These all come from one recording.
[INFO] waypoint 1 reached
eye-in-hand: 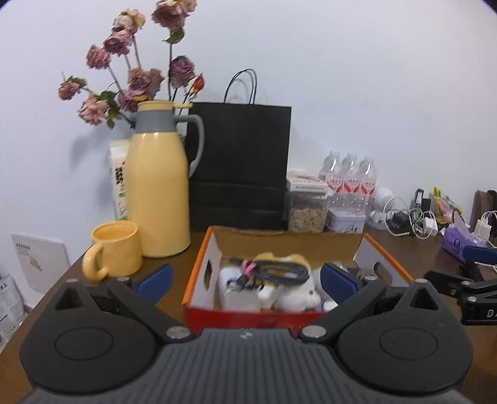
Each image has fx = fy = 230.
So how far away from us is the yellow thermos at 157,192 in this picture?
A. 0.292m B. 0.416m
B
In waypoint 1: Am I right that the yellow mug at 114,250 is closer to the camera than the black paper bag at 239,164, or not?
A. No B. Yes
B
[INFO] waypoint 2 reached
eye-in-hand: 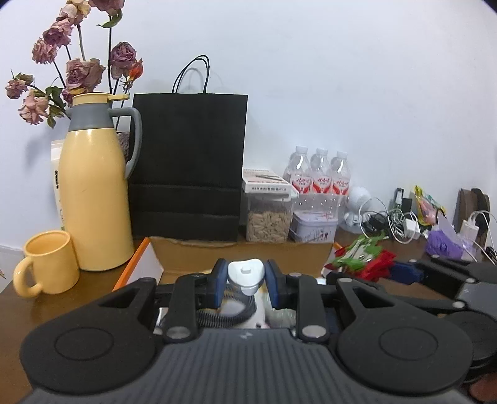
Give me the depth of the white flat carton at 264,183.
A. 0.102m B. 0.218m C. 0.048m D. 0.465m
D
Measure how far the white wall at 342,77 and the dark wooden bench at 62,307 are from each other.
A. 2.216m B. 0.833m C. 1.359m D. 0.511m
B
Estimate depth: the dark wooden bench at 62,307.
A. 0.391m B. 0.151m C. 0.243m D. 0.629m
C
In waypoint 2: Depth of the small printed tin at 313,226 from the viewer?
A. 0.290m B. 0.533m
B
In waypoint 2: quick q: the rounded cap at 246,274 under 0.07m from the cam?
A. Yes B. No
B
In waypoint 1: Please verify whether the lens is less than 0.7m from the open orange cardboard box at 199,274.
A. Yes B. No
A
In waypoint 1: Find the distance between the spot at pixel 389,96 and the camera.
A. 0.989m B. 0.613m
B
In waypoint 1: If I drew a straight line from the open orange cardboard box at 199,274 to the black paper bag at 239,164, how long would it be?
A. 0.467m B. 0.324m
B
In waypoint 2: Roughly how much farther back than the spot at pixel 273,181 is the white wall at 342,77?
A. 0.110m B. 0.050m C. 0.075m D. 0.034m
C
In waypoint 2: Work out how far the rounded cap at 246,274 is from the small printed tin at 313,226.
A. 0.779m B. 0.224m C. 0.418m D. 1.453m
C
